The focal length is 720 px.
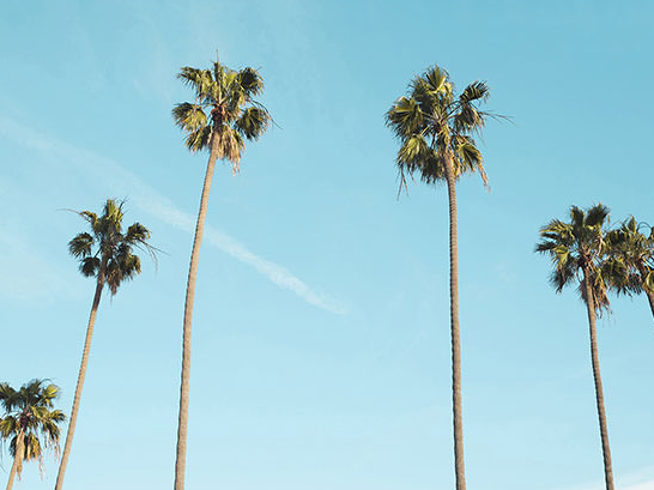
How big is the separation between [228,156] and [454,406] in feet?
40.9

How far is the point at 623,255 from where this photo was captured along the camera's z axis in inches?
1342

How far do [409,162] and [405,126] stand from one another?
4.34 ft

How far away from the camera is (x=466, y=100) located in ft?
88.7

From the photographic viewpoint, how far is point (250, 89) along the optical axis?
28.3 meters

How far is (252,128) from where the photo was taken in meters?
28.2

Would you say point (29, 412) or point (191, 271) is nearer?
point (191, 271)

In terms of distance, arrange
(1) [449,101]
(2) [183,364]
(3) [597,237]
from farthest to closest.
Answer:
(3) [597,237] → (1) [449,101] → (2) [183,364]

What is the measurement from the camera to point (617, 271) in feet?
109

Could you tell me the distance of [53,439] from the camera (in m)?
38.0

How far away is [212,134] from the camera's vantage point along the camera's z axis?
27.4m

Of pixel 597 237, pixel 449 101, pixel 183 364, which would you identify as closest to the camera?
pixel 183 364

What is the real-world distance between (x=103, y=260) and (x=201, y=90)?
11.0 m

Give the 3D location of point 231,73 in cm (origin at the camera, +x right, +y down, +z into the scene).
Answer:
(-369, -660, 2812)

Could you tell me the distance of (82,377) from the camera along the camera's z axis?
3037cm

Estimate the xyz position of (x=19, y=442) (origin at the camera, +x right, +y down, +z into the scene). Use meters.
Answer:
(-16.34, 10.49, 36.97)

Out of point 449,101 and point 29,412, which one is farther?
point 29,412

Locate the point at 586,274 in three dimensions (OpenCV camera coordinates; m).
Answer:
(11.37, 1.34, 32.70)

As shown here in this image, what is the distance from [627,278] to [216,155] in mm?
19721

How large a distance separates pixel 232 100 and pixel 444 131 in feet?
26.4

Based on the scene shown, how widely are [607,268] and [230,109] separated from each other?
18.1 metres

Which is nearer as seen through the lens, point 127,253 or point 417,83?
point 417,83

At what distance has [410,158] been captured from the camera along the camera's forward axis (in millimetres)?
27128
